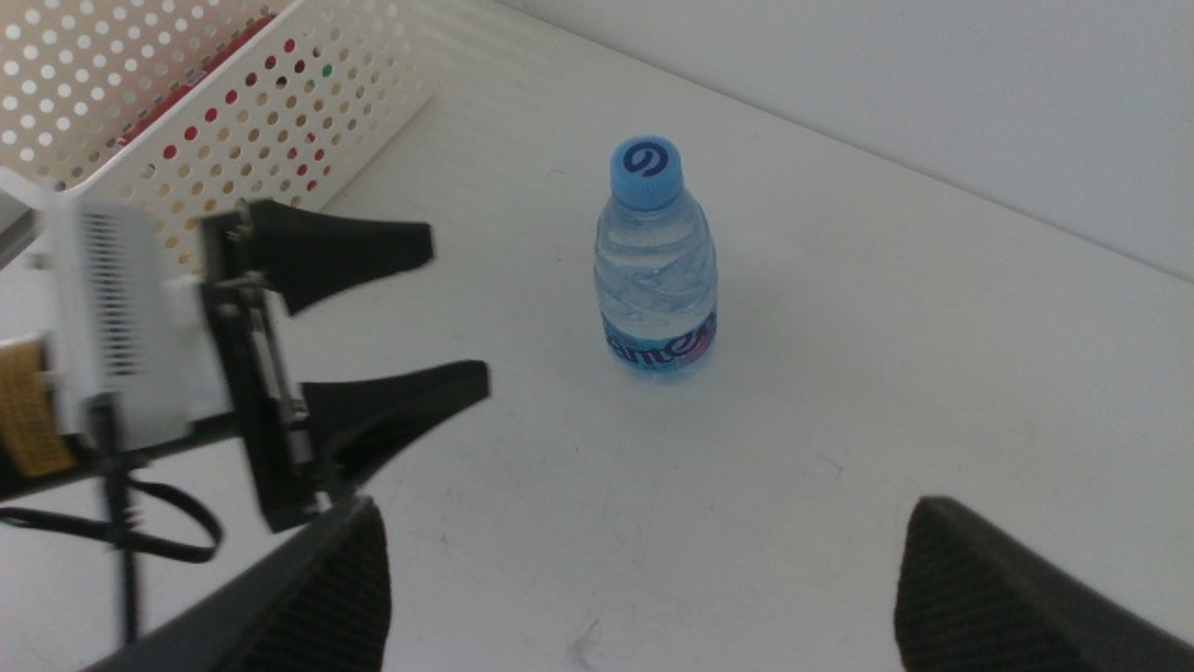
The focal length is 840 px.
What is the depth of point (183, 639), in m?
0.080
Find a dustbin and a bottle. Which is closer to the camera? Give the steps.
Dustbin: at (282, 84), depth ≈ 50.4 cm
Bottle: at (657, 271), depth ≈ 40.7 cm
Compare the depths: 40.7 < 50.4
Closer: bottle
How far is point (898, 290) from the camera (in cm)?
51.9
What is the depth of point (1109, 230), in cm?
51.3
